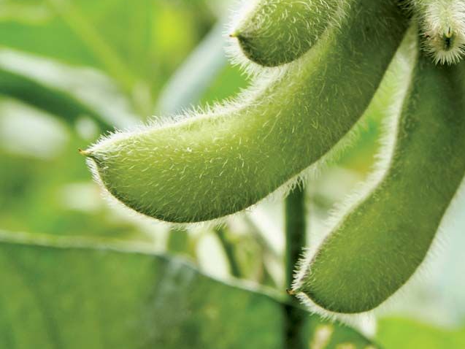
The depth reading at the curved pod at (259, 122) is 215 mm.
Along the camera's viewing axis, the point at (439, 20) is 208 mm out.
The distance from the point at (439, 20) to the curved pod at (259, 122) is 26 mm.
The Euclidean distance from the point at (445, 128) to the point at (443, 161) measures 4 mm.
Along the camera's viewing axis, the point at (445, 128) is 224 mm out.
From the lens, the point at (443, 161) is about 224 mm away.
